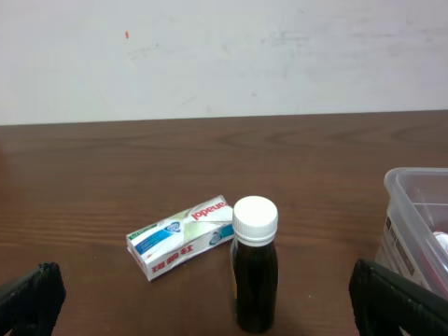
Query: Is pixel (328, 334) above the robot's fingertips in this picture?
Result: no
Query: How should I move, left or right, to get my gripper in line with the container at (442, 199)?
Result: right
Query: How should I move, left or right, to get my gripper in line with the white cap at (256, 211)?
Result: right
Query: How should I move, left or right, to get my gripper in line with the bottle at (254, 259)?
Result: right
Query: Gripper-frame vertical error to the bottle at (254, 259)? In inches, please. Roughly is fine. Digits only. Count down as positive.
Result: 3
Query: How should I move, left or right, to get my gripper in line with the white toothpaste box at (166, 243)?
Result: left
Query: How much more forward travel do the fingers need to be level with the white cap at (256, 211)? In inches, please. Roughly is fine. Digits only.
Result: 4
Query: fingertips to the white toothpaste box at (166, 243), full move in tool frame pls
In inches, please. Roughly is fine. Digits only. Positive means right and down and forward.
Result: (-1, 5, 6)
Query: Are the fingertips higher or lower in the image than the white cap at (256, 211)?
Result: lower
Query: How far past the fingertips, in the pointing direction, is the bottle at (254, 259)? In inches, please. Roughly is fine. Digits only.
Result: 3
